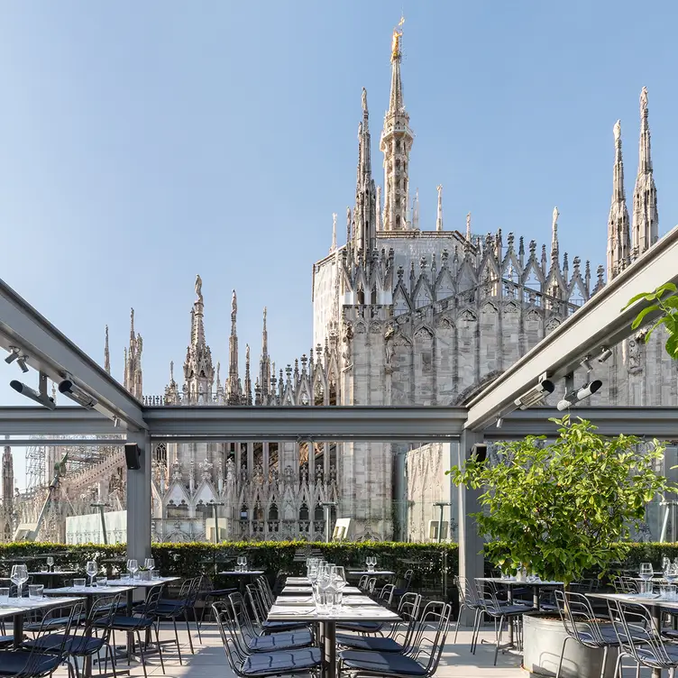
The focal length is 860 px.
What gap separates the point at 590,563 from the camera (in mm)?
6680

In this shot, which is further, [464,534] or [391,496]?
[391,496]

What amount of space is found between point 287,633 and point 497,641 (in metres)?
3.17

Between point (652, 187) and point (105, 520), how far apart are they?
15002 millimetres

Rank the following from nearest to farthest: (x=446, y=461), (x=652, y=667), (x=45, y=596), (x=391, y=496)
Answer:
(x=652, y=667), (x=45, y=596), (x=446, y=461), (x=391, y=496)

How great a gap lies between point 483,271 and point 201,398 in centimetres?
783

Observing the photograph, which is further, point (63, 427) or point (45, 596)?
point (63, 427)

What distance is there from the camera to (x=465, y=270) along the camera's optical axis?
22.1m

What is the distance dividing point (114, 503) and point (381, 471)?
7.28 m

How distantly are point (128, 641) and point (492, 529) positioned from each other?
3737 millimetres

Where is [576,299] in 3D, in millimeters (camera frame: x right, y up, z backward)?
(6235, 1029, -22469)

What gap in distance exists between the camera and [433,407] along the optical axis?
1126 centimetres

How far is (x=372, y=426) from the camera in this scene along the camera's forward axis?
11.2 m

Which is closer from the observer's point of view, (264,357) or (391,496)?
(391,496)

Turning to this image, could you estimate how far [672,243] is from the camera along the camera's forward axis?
204 inches

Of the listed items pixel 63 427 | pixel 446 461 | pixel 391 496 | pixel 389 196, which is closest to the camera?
pixel 63 427

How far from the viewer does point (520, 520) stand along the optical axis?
6.85m

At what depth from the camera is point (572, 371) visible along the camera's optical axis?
26.5 ft

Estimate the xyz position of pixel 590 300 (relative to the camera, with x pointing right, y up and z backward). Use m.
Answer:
(1.95, 0.30, -6.63)

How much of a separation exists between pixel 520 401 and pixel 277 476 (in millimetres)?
12332

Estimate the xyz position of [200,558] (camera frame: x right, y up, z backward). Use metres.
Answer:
(-2.01, -3.19, -12.45)

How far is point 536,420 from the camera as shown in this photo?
36.6 feet

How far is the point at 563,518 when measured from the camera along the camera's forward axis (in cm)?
679
